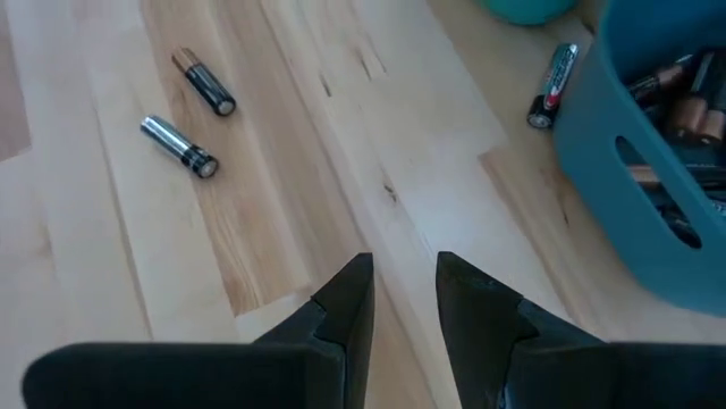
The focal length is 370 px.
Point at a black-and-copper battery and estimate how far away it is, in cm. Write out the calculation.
Position in the image: (546, 103)
Edges: (537, 128), (567, 43)
Span in pixels = sqrt((567 - 537)^2 + (128 - 43)^2) = 90 px
Real span: about 5.2 cm
Depth = focal length * real span / span in pixels = 370 * 5.2 / 90 = 21.4 cm
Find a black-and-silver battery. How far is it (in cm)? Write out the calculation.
Position in the image: (200, 163)
Edges: (144, 119), (214, 173)
Span in pixels = sqrt((214 - 144)^2 + (173 - 119)^2) = 88 px
Real span: about 5.2 cm
Depth = focal length * real span / span in pixels = 370 * 5.2 / 88 = 21.9 cm
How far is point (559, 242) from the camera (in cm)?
18.9
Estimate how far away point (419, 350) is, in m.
0.180
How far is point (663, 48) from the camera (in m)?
0.186
